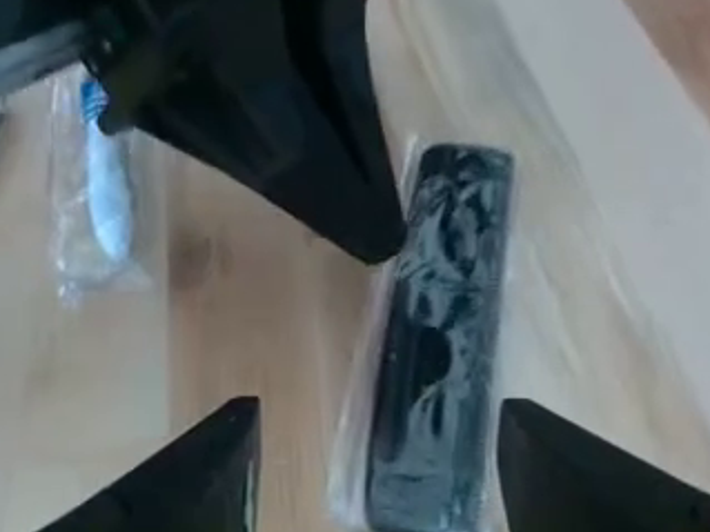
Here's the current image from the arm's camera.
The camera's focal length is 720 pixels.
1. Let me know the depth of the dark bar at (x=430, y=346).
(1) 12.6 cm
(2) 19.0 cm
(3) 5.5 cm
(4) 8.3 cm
(2)
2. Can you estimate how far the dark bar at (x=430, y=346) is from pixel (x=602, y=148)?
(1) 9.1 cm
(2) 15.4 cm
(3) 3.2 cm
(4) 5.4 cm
(1)
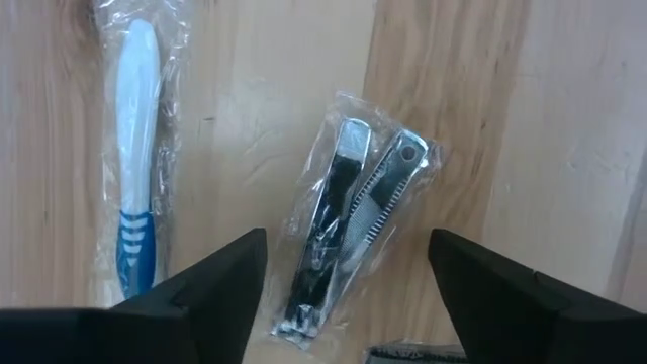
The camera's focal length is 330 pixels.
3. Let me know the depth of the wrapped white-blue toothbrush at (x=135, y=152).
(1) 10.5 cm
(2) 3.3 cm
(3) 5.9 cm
(1)
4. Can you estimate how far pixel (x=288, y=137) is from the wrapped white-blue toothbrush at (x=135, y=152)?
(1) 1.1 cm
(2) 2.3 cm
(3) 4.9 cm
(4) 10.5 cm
(3)
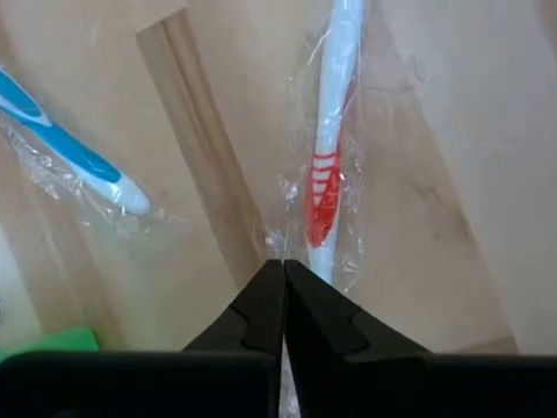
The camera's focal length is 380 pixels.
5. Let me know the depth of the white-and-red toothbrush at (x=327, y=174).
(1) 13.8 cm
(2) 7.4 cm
(1)
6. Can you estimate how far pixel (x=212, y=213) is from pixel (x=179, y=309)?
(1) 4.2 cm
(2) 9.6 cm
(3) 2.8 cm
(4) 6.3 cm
(1)
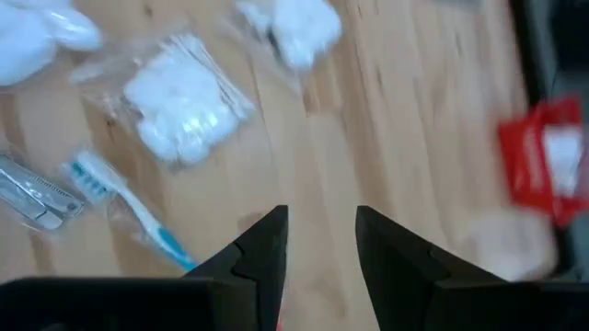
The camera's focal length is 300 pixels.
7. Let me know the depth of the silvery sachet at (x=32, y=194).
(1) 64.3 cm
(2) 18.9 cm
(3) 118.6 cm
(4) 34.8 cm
(2)
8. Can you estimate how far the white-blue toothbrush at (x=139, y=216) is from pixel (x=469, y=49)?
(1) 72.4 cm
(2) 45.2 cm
(2)
